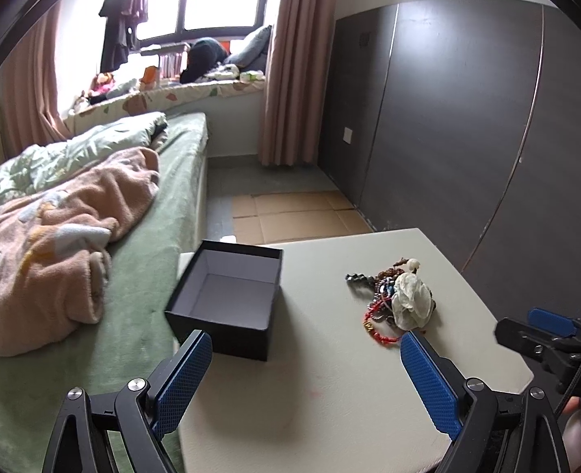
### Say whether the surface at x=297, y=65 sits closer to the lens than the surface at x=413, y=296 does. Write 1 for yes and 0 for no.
0

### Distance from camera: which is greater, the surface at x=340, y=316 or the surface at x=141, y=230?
Checking the surface at x=340, y=316 against the surface at x=141, y=230, the farther from the camera turns out to be the surface at x=141, y=230.

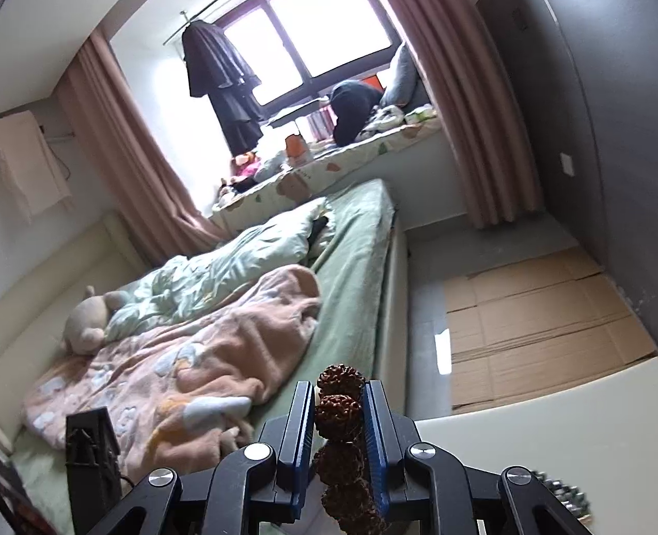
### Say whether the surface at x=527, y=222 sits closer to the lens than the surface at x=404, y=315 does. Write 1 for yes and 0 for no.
0

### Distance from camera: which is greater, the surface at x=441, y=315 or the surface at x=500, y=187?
Checking the surface at x=441, y=315 against the surface at x=500, y=187, the farther from the camera turns out to be the surface at x=500, y=187.

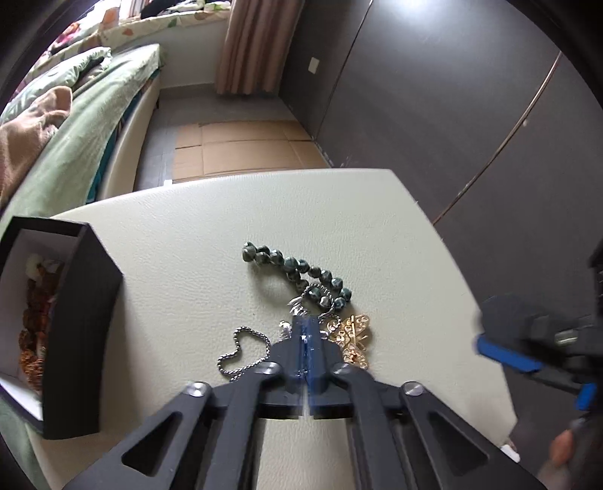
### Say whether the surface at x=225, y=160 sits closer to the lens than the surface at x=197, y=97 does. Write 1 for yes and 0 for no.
1

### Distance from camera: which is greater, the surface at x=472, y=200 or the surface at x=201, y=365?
Checking the surface at x=472, y=200 against the surface at x=201, y=365, the farther from the camera turns out to be the surface at x=472, y=200.

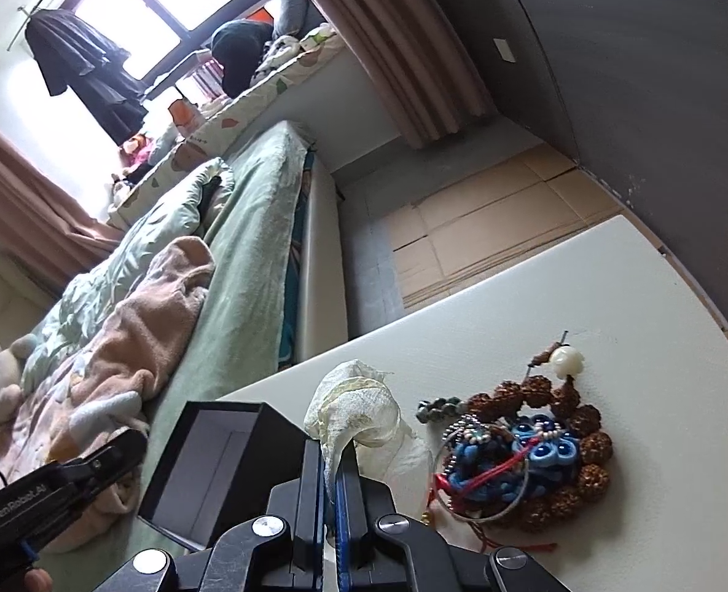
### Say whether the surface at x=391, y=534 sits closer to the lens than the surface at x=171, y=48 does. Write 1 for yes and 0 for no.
1

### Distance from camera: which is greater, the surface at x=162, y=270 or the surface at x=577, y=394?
Checking the surface at x=162, y=270 against the surface at x=577, y=394, the farther from the camera turns out to be the surface at x=162, y=270.

